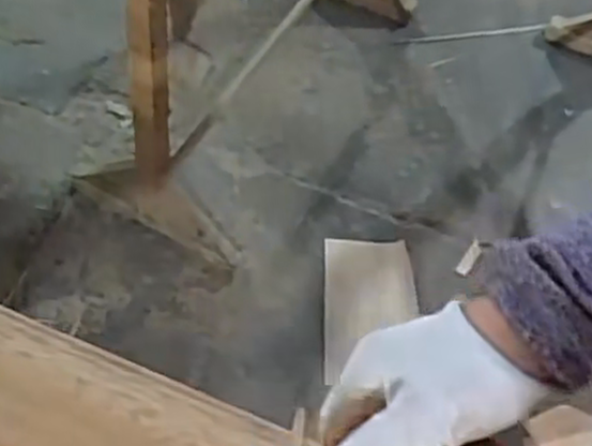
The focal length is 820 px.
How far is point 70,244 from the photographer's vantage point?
147.3 centimetres

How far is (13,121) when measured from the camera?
1561 millimetres

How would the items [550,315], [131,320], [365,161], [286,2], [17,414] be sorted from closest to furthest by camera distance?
[550,315] → [17,414] → [131,320] → [365,161] → [286,2]

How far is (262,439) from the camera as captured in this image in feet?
1.545

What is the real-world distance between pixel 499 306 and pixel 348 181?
118.0cm

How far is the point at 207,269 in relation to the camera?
143.9cm

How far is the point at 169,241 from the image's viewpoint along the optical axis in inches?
57.06

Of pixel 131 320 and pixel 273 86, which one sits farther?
pixel 273 86

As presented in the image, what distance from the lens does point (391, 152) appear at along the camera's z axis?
162.5 cm

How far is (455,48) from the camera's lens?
182.2 centimetres

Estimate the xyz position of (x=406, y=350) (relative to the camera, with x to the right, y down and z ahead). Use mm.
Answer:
(50, 58, 394)

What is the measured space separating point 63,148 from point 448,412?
1.304m

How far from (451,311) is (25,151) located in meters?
1.301

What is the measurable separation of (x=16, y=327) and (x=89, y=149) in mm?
1133

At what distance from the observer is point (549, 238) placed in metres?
0.379

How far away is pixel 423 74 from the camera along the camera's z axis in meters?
1.767

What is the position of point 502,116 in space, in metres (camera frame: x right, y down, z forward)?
(0.427, -0.223, 1.735)

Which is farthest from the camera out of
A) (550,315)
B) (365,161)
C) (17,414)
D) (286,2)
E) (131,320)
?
(286,2)

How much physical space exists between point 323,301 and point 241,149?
35.0cm

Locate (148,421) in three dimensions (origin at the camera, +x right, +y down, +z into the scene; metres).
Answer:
(-0.083, 0.111, 0.471)

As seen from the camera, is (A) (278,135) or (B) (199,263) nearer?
(B) (199,263)

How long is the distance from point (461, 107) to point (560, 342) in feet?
4.647

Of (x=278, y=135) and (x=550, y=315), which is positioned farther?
(x=278, y=135)
